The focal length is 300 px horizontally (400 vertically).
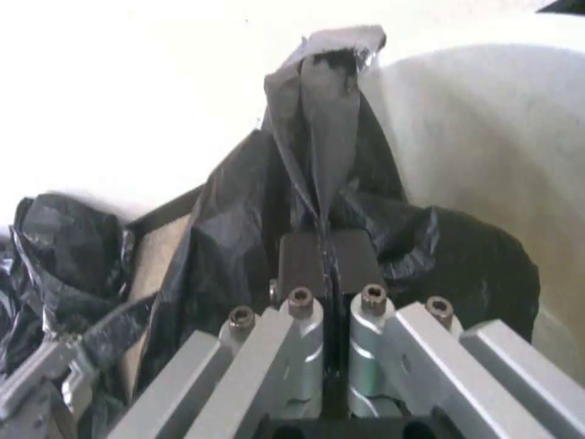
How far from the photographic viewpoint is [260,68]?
45.9 cm
